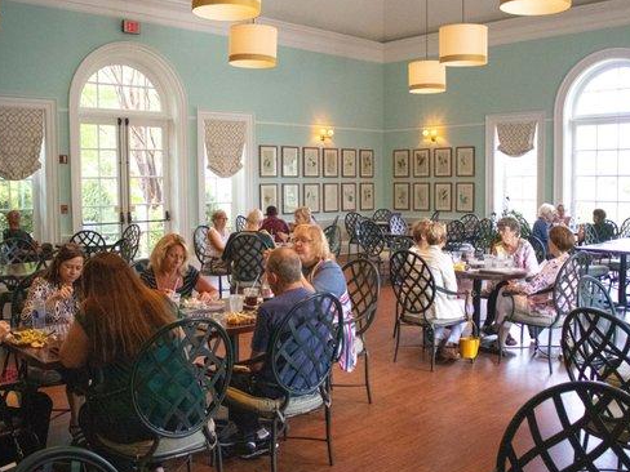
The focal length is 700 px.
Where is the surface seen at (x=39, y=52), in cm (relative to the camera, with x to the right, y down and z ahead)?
(-371, -248, 949)

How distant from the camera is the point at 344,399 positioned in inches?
195

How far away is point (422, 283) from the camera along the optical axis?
18.4 ft

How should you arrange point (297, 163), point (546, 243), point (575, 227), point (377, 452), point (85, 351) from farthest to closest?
point (297, 163) → point (575, 227) → point (546, 243) → point (377, 452) → point (85, 351)

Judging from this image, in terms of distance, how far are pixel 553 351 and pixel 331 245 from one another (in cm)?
453

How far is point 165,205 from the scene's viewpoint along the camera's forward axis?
1118 centimetres

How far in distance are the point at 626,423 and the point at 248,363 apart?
186cm

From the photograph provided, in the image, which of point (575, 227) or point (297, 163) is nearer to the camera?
point (575, 227)

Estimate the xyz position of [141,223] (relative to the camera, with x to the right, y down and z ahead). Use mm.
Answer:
(-2685, -191, 10904)

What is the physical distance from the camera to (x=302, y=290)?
3.61 metres

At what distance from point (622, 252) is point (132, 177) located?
7.00m

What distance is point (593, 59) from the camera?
11.1 meters

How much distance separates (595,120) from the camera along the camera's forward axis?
11.4m

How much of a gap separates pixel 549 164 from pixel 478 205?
5.17 feet

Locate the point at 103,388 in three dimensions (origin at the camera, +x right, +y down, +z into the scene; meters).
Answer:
(-0.87, 0.63, 2.92)

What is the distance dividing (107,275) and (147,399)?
1.75 feet

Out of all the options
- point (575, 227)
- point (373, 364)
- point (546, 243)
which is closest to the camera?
point (373, 364)

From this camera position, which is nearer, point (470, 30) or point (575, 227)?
point (470, 30)

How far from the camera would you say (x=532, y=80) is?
11905 mm

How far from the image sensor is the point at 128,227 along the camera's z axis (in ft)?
33.0

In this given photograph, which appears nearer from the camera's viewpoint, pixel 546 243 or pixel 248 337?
pixel 248 337

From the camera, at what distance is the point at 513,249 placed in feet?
21.2

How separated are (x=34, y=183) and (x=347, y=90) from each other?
629 centimetres
